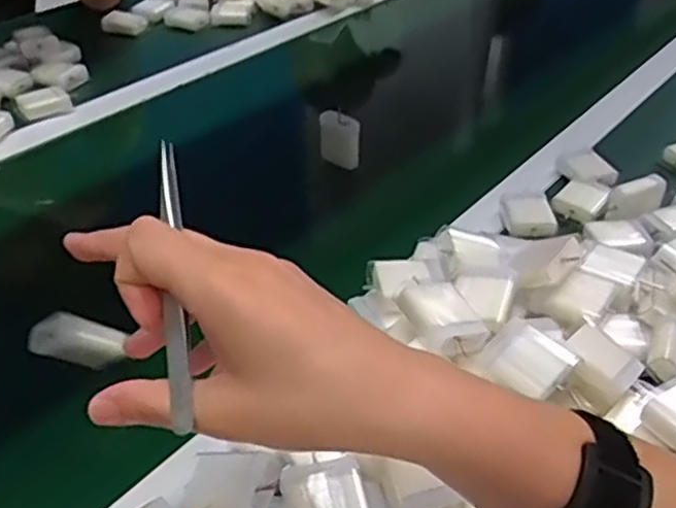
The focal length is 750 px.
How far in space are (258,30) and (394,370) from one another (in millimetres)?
867

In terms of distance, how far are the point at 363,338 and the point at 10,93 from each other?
70.8cm

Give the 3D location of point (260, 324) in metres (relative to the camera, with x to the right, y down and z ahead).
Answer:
(-0.028, 0.026, 0.274)

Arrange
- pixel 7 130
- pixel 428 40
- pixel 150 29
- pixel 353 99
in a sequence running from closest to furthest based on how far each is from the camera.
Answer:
pixel 7 130 → pixel 150 29 → pixel 428 40 → pixel 353 99

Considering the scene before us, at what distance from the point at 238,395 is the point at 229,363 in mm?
12

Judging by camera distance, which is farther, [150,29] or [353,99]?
[353,99]

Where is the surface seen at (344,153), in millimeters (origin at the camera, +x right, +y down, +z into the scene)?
(7, -97, 736)

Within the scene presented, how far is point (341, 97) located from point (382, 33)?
237 mm

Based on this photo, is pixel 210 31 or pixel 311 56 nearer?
pixel 210 31

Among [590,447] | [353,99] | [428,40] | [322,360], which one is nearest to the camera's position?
[322,360]

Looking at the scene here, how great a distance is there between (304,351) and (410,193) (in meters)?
1.727

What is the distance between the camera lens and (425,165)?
1884 millimetres

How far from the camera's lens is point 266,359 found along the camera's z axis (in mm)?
274

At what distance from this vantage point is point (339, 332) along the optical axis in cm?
28.5

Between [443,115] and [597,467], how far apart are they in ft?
4.921

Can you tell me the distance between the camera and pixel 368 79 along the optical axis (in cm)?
180.3

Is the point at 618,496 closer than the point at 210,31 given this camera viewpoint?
Yes

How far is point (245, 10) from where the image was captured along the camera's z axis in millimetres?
1054

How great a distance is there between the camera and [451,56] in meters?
1.587

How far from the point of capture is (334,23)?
3.652 feet

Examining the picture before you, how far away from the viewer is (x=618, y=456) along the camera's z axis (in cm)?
30.7

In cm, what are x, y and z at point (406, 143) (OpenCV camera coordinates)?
(17.0, -27.0, 186.5)

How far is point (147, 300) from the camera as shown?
293 mm
